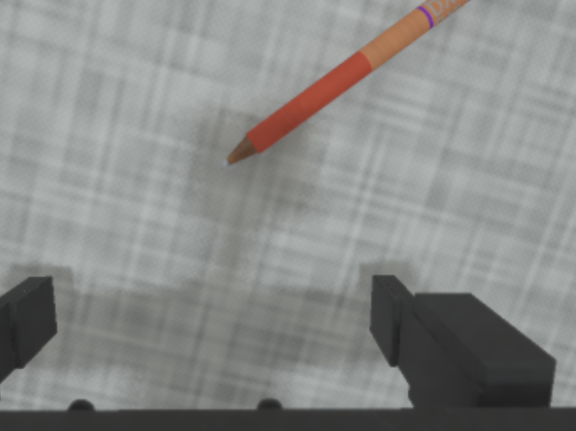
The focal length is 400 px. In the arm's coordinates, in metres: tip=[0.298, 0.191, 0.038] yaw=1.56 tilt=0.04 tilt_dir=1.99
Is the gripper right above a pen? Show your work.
Pen: at (375, 54)
Spot straight below the gripper: (216, 282)
Gap right in the picture ≈ 0.056 m
Gap up in the picture ≈ 0.085 m
Picture right, in the arm's axes = (cos(yaw), sin(yaw)) = (cos(1.56), sin(1.56)) = (0.011, 1.000)
Picture up, in the arm's axes = (-sin(yaw), cos(yaw)) = (-1.000, 0.011)
Move = gap right * picture right + gap up * picture up = 0.056 * (0.011, 1.000) + 0.085 * (-1.000, 0.011) = (-0.084, 0.057) m
New position = tip + move = (0.298, 0.191) + (-0.084, 0.057) = (0.214, 0.248) m
Length of the move = sqrt((-0.084)^2 + 0.057^2) = 0.102 m
Lined up (within 0.02 m)? 0.102 >= 0.02, so no
